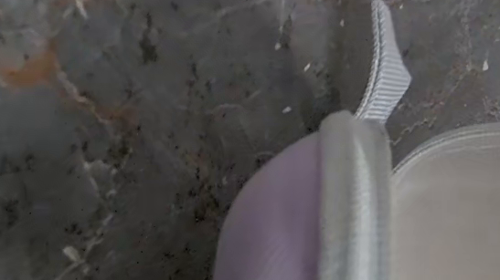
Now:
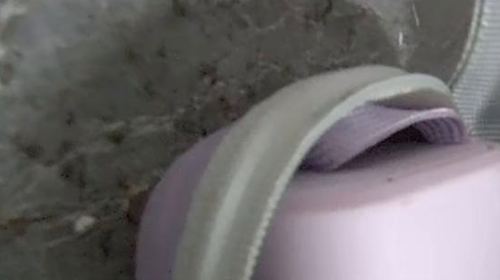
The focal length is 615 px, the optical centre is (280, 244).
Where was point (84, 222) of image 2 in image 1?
out of view
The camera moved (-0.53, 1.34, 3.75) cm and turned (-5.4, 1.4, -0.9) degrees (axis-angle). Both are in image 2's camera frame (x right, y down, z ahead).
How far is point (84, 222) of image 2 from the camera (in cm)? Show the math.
In image 1: out of view, so can't triangulate
Depth ≈ 7.8 cm
